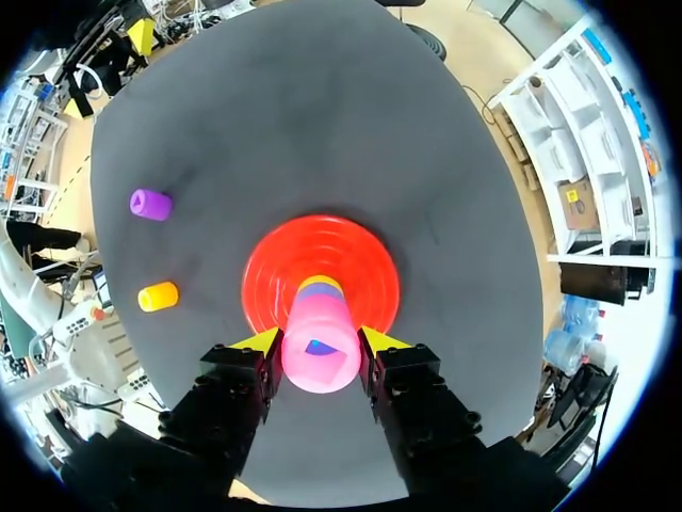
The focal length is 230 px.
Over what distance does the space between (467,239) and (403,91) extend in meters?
0.214

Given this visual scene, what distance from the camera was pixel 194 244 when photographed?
0.244m

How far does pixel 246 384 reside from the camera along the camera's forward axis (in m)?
0.074

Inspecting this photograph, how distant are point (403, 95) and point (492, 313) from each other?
321 mm

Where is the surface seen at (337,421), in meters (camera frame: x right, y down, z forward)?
(0.012, 0.237, 0.243)

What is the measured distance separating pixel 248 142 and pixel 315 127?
84mm

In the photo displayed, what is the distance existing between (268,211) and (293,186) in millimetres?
40

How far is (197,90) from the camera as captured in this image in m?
0.240

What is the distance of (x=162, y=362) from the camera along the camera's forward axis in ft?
0.808

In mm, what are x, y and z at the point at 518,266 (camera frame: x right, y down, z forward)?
(276, 25, 240)

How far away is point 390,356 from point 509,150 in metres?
1.509

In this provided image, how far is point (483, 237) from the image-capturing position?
24.1 centimetres

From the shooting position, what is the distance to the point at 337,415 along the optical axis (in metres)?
0.243

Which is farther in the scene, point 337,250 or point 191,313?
point 191,313

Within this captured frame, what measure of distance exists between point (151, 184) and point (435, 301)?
1.359 ft

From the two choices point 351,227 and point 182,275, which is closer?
point 351,227

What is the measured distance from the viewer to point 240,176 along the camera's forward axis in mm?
243

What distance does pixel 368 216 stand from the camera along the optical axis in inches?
9.55

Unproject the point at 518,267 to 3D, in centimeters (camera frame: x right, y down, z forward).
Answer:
(27.6, 2.6, 24.0)

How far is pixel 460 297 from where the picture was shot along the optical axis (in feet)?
0.795
